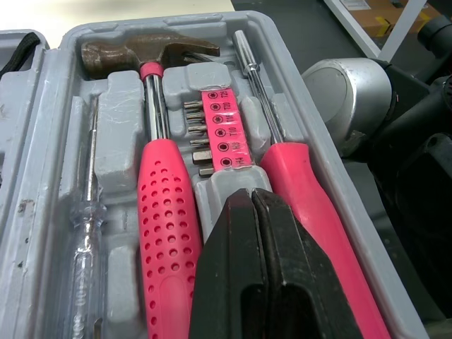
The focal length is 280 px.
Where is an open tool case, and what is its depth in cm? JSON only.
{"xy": [28, 183], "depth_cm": 10.1}
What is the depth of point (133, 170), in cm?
11.2
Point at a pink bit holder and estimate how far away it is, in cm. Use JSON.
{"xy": [224, 138], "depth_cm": 11.9}
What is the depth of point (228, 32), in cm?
16.4
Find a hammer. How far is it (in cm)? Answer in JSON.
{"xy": [163, 212], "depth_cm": 9.9}
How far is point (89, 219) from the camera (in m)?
0.105
